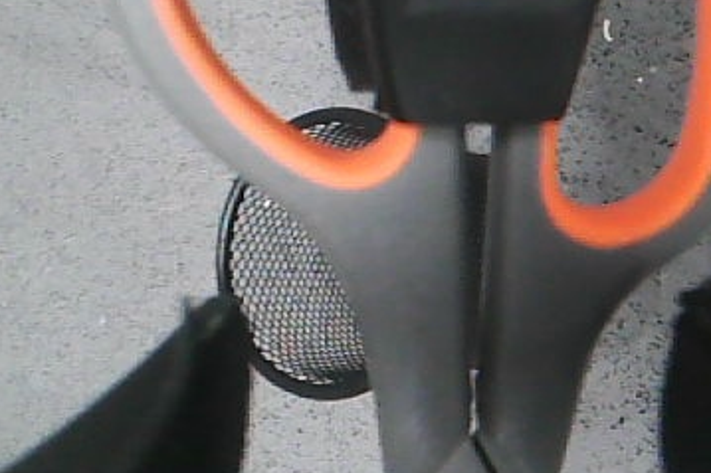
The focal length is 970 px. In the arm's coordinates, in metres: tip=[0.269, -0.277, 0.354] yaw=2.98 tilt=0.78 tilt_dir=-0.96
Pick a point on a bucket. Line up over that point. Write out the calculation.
Bucket: at (292, 291)
Spot straight below the gripper: (516, 362)
Offset right in the picture ≈ -0.168 m
Offset up in the picture ≈ 0.001 m
Picture right, in the arm's axes = (cos(yaw), sin(yaw)) = (cos(2.98), sin(2.98)) = (-0.987, 0.161)
Picture up, in the arm's axes = (-sin(yaw), cos(yaw)) = (-0.161, -0.987)
Move = offset right × picture right + offset up × picture up = -0.168 × (-0.987, 0.161) + 0.001 × (-0.161, -0.987) = (0.166, -0.028) m
Target = tip + move = (0.269, -0.277) + (0.166, -0.028) = (0.435, -0.305) m
Length of the move = √(0.166² + (-0.028)²) = 0.168 m
Lined up already (within 0.02 m)? 0.168 ≥ 0.02, so no
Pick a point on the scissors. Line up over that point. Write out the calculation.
Scissors: at (460, 254)
Spot straight below the gripper: (516, 362)
Offset right in the picture ≈ -0.003 m
Offset up in the picture ≈ 0.014 m
Picture right, in the arm's axes = (cos(yaw), sin(yaw)) = (cos(2.98), sin(2.98)) = (-0.987, 0.161)
Picture up, in the arm's axes = (-sin(yaw), cos(yaw)) = (-0.161, -0.987)
Move = offset right × picture right + offset up × picture up = -0.003 × (-0.987, 0.161) + 0.014 × (-0.161, -0.987) = (0.001, -0.014) m
Target = tip + move = (0.269, -0.277) + (0.001, -0.014) = (0.270, -0.291) m
Length of the move = √(0.001² + (-0.014)²) = 0.014 m
Lined up already (within 0.02 m)? 0.014 < 0.02, so yes
